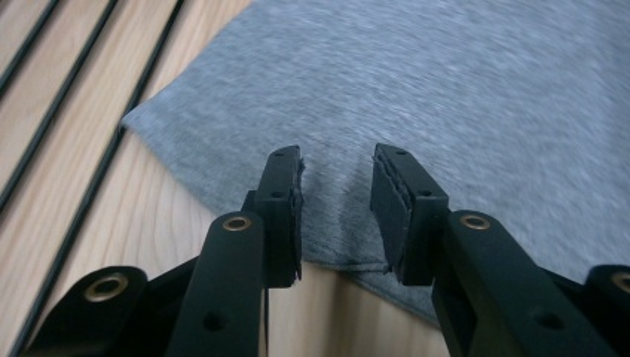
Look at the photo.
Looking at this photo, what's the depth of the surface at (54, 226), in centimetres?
11.8 cm.
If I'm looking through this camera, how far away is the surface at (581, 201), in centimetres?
10.6 cm.
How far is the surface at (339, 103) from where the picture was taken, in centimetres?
11.9 cm.
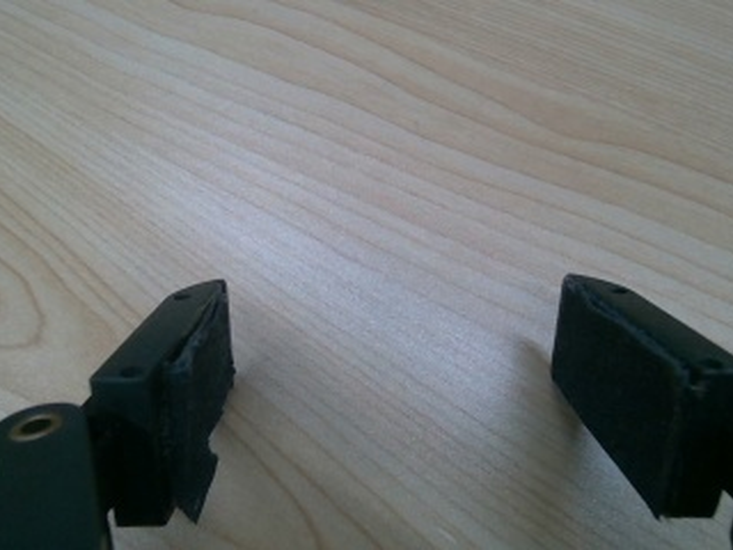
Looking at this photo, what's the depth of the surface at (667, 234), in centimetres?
12.4 cm.
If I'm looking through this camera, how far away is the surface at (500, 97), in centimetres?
14.8 cm.
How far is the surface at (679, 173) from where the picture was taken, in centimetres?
13.4 cm.
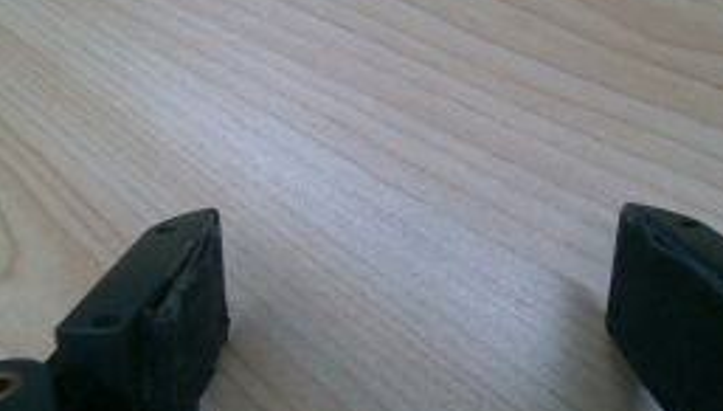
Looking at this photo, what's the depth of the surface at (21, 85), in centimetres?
13.3 cm.
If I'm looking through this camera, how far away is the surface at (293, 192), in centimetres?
11.9 cm.
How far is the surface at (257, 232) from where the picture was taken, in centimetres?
11.4 cm.
